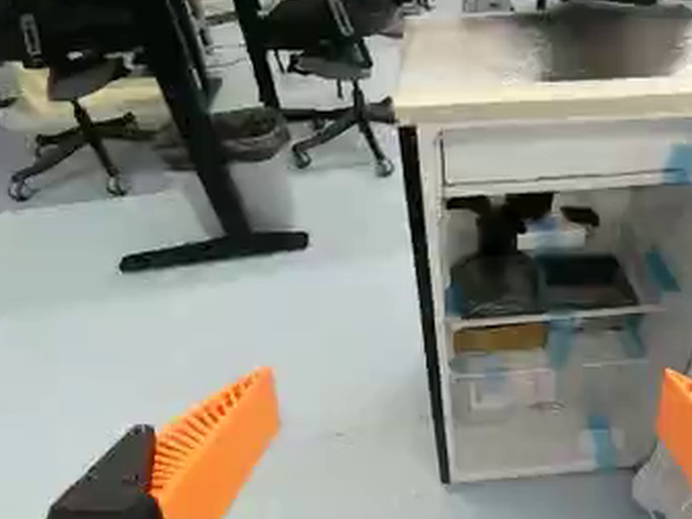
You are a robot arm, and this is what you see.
<question>Is pixel (425, 283) more in the foreground than pixel (48, 104)?</question>
<answer>Yes.</answer>
<question>does pixel (29, 515) sit closer to the lens than pixel (256, 132) does</question>
<answer>Yes.</answer>
<question>Pixel (456, 285) is how far from the camera?</question>
<answer>83.8 centimeters.</answer>
<question>Which is the far one, pixel (36, 305) or pixel (400, 394)?</question>
<answer>Pixel (36, 305).</answer>
<question>Compute the norm of the vector from pixel (456, 285) to pixel (48, 104).</question>
<answer>263.9 centimeters.</answer>
<question>Kindly provide the distance between pixel (425, 283) and pixel (400, 394).</question>
<answer>58.4 centimeters.</answer>
